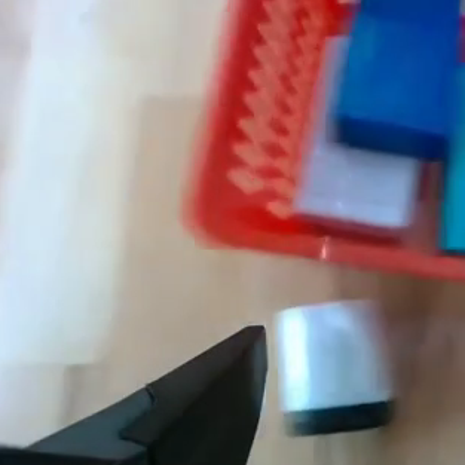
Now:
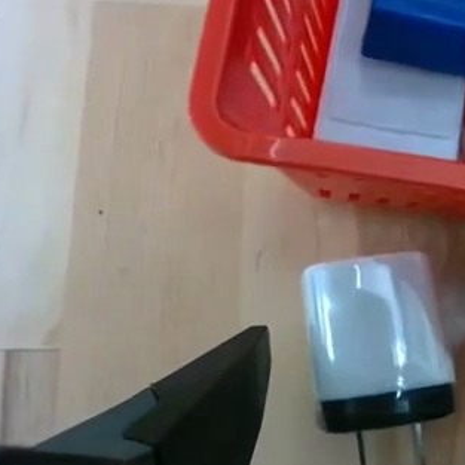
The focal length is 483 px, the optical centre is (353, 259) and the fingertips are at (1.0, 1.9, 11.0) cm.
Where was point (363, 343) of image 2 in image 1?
[324, 369]
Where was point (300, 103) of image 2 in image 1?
[281, 179]
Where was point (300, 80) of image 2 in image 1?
[284, 164]
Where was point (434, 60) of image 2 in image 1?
[386, 146]
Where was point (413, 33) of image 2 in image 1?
[367, 129]
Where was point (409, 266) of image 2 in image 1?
[364, 311]
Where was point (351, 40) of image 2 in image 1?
[324, 130]
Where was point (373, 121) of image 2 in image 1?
[340, 194]
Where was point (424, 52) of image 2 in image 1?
[377, 141]
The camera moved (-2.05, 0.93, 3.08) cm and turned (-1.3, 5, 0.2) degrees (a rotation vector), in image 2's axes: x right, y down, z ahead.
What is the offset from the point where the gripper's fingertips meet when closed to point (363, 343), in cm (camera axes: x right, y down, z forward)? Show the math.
Match in image 1: (324, 369)
Lens distortion: small
With the camera's turn undone = (324, 369) rotated by (1.3, -5, -0.2) degrees = (282, 359)
Disparity in x = 282 - 363 = -81 px
Pixels from centre = 282 - 353 = -71 px
Depth = (focal length * move right - pixels from centre * move ahead) / disparity = (483 * (-2.05) - (-71) * 3.08) / (-81) = (-990.15 - (-218.68)) / (-81) = -771.47 / (-81) = 9.5 cm
Right of the camera = (x - centre x) * depth / focal length = (363 - 353) * 9.5 / 483 = 0.2 cm
Down from the camera = (y - centre y) * depth / focal length = (343 - 259) * 9.5 / 483 = 1.7 cm
Offset = (right, down, depth) - fingertips = (0.2, 1.7, 9.5) - (1.0, 1.9, 11.0) = (-0.8, -0.2, -1.5) cm
Between the fingers? yes
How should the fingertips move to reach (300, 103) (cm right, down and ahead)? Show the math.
Match in image 1: (281, 179)
Lens distortion: small
With the camera's turn undone = (281, 179) rotated by (1.3, -5, -0.2) degrees = (237, 167)
Disparity in y = 167 - 103 = 64 px
Pixels from centre = 167 - 259 = -92 px
Depth = (focal length * move down - pixels from centre * move ahead) / disparity = (483 * 0.93 - (-92) * 3.08) / 64 = (449.19 - (-283.36)) / 64 = 732.55 / 64 = 11.4 cm
Right of the camera = (x - centre x) * depth / focal length = (300 - 353) * 11.4 / 483 = -1.3 cm
Down from the camera = (y - centre y) * depth / focal length = (103 - 259) * 11.4 / 483 = -3.7 cm
Offset = (right, down, depth) - fingertips = (-1.3, -3.7, 11.4) - (1.0, 1.9, 11.0) = (-2.3, -5.6, 0.4) cm
Between the fingers? no
